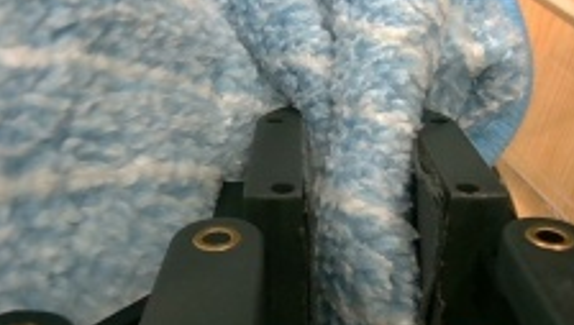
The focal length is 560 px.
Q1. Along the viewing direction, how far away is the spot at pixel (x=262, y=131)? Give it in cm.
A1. 9.9 cm

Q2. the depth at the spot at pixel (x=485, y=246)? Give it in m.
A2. 0.080 m

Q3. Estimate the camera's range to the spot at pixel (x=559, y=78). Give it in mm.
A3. 294 mm

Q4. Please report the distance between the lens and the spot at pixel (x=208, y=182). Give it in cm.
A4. 9.9 cm

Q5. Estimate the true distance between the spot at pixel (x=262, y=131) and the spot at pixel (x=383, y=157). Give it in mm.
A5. 22 mm

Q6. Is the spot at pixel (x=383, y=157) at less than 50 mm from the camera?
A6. No

